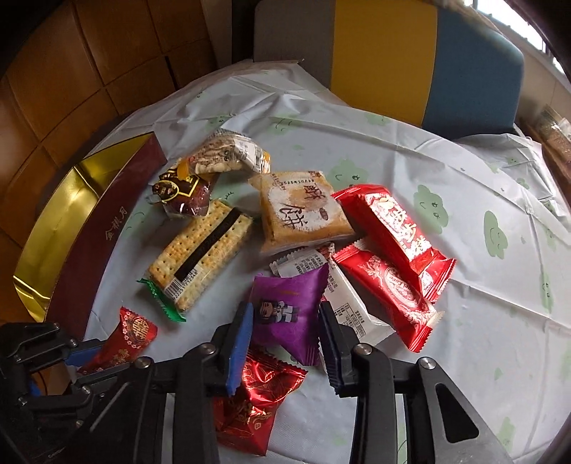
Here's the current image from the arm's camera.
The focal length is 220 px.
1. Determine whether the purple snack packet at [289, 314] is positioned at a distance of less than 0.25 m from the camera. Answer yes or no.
Yes.
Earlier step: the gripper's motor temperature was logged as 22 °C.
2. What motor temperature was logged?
22 °C
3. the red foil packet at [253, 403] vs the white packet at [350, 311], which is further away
white packet
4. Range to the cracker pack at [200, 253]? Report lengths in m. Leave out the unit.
0.156
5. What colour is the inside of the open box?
The inside of the box is shiny gold.
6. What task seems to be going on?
Picking up wrapped snacks
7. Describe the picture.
Black robotic fingers reach over a cloth-covered table scattered with wrapped snacks, next to an open box.
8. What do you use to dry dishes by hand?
A tea towel
